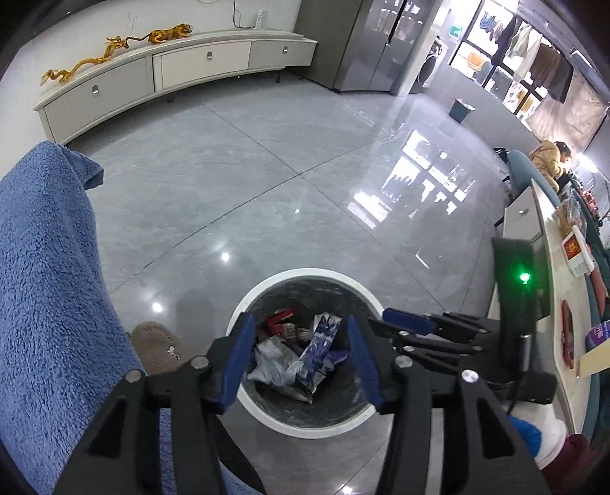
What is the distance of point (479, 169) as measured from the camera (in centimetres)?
149.0

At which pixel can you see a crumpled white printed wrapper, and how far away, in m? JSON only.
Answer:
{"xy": [273, 364], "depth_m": 0.361}

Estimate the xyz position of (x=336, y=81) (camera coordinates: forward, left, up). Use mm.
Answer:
(1350, -248, 1283)

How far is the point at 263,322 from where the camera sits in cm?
39.6

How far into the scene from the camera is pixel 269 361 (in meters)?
0.361

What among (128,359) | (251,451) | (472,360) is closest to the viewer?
(472,360)

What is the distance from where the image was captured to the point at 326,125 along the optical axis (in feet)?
3.611

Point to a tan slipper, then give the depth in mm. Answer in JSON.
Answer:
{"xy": [158, 347], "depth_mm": 408}

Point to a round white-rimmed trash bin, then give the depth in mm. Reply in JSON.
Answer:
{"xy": [263, 289], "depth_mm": 314}

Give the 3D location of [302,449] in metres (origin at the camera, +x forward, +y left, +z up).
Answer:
(0.403, -0.001, -0.446)

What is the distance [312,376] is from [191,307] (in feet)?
1.101

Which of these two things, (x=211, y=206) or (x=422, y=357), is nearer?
(x=422, y=357)

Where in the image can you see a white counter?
[553, 274]

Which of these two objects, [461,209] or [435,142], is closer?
[461,209]

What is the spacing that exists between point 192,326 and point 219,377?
0.499 metres

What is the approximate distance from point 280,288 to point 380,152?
104.2 centimetres

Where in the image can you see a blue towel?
(42, 286)

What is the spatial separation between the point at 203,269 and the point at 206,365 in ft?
1.804

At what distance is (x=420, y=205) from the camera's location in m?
0.927

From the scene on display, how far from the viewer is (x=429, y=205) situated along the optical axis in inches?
37.26

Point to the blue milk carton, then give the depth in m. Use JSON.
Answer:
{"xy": [322, 343], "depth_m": 0.384}

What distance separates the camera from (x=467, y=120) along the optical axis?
2291mm

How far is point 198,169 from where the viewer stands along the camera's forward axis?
755mm
